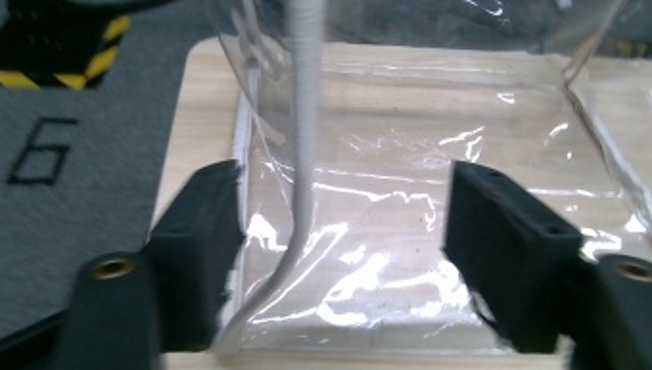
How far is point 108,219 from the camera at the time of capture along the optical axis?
2.967 ft

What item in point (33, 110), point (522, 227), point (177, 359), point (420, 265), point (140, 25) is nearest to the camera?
point (522, 227)

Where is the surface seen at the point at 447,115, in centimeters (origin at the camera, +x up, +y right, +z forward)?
(4.8, 8.4, 29.2)

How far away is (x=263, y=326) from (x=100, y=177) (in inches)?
36.44

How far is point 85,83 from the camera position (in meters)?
1.12

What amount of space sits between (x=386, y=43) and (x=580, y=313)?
0.947ft

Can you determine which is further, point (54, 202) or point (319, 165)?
point (54, 202)

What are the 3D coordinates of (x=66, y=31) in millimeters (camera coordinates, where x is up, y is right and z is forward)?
(474, -804, 1231)

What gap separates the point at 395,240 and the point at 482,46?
0.645ft

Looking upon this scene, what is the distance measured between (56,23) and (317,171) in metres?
1.32

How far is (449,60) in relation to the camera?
0.33m

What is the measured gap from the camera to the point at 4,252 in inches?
33.02

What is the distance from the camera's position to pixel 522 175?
0.27 m

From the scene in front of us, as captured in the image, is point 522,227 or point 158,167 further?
point 158,167

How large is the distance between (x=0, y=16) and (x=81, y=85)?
1.542 feet

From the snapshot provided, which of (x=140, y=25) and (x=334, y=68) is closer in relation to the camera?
(x=334, y=68)

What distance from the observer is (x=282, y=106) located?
27.8 cm

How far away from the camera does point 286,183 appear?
0.799ft

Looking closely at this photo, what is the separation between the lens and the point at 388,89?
300 mm

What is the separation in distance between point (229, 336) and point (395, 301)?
8.2 cm

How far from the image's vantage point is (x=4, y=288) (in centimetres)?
79.6

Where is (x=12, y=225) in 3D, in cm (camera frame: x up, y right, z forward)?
(-8.8, -68.3, 87.3)

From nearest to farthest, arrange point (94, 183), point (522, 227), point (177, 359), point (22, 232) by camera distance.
point (522, 227) < point (177, 359) < point (22, 232) < point (94, 183)
